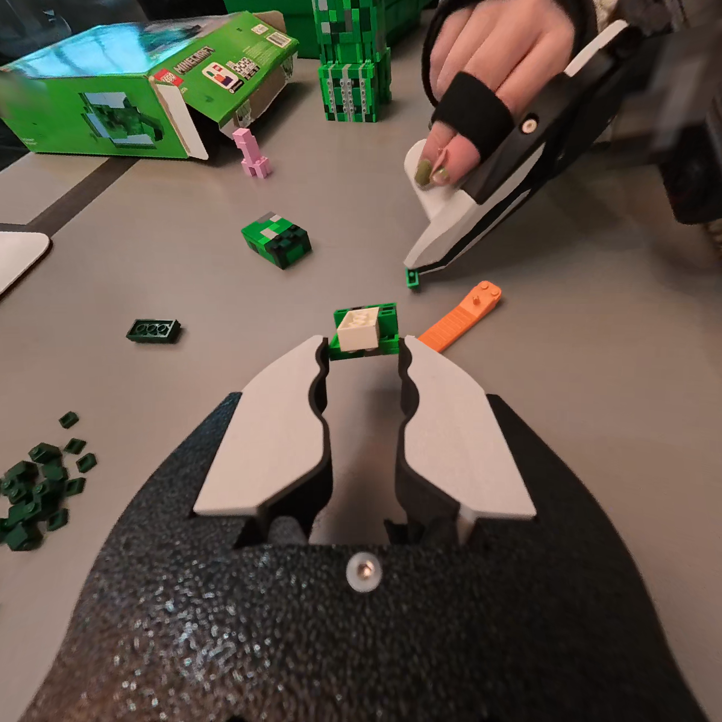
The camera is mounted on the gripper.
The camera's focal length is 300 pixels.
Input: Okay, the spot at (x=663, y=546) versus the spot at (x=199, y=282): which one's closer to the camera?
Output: It's the spot at (x=663, y=546).
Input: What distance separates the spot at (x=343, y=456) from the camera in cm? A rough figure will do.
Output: I'd say 16 cm.
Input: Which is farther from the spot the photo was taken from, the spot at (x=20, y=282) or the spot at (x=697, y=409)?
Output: The spot at (x=20, y=282) is the farther one.
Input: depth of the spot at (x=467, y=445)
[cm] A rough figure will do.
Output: That's 8 cm.
